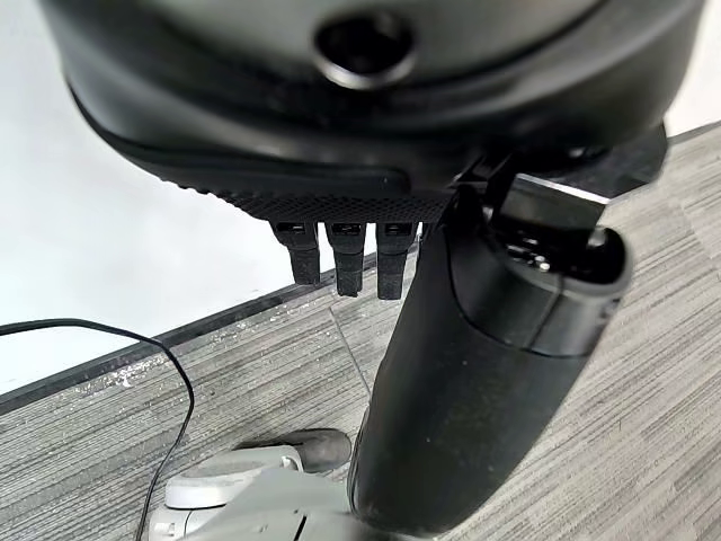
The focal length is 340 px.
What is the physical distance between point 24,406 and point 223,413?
280 millimetres

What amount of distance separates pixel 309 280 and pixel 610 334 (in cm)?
80.5

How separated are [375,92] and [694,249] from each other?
44.75 inches

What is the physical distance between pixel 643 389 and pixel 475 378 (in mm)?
894

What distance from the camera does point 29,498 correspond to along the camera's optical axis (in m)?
0.481

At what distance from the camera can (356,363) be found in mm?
614

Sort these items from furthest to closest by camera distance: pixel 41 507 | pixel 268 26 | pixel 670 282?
pixel 670 282, pixel 41 507, pixel 268 26

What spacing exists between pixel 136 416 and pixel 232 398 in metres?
0.139

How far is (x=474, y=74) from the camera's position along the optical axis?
4.4cm

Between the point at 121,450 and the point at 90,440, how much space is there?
0.150 feet

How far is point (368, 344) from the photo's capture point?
2.055ft

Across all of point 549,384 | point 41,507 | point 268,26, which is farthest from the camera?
point 41,507

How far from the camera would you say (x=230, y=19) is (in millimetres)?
38

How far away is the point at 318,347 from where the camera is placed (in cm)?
60.3

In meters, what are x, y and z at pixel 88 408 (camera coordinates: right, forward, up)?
(-0.436, 0.516, -0.188)

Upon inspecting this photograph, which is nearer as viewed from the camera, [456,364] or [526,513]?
[456,364]

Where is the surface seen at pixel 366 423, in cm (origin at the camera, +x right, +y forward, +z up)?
(-0.3, 9.4, -3.8)

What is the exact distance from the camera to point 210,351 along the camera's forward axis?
56.3 cm

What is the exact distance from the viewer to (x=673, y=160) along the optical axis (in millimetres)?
901

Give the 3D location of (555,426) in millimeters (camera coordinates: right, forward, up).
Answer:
(350, 673, -279)

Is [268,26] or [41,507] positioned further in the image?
[41,507]

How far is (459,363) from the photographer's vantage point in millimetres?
65

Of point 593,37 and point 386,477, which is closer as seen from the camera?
point 593,37
